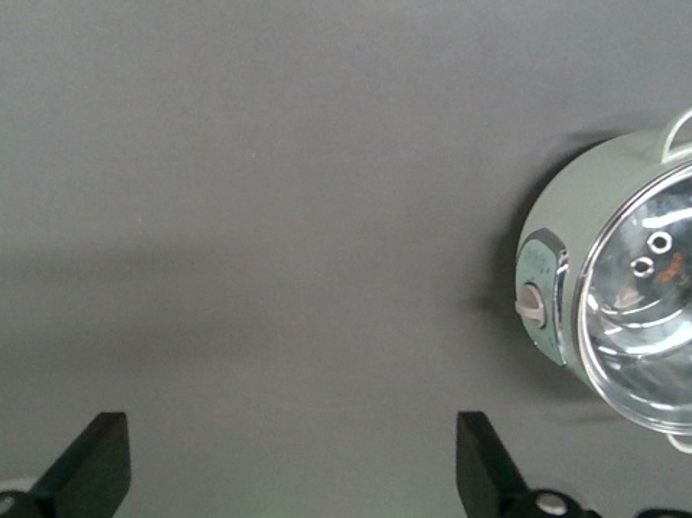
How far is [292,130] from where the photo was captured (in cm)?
51.0

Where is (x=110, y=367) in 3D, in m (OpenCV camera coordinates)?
(-0.242, 0.111, 0.566)

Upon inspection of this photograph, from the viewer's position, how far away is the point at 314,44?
48.8cm

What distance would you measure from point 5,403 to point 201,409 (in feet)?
0.66

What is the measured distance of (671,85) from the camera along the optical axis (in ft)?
1.75

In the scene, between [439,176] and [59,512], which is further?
[439,176]

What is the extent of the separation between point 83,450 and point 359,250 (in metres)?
0.43

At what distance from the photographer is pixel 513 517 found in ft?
0.35

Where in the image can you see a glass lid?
[663, 290]

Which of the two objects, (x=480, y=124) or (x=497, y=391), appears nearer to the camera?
(x=480, y=124)

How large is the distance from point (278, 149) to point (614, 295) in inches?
13.52

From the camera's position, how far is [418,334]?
0.59m

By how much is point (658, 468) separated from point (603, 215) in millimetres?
404

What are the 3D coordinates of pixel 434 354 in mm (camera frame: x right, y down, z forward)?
(92, 100, 598)

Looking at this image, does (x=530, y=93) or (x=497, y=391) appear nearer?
(x=530, y=93)

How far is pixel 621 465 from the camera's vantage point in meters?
0.67

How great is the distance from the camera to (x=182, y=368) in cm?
57.5

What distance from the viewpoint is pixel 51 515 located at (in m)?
0.11
